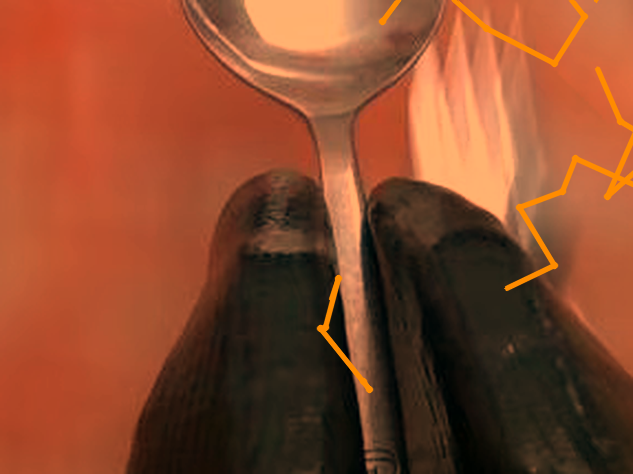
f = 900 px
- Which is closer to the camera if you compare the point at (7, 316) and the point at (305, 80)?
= point at (305, 80)
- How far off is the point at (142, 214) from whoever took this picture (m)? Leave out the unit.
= 0.148
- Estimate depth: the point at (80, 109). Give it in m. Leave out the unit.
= 0.168
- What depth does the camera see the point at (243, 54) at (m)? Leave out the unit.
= 0.088
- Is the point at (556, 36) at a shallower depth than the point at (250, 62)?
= No
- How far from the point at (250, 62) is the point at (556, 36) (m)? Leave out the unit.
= 0.119
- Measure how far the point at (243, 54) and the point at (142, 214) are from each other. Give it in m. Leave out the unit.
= 0.066
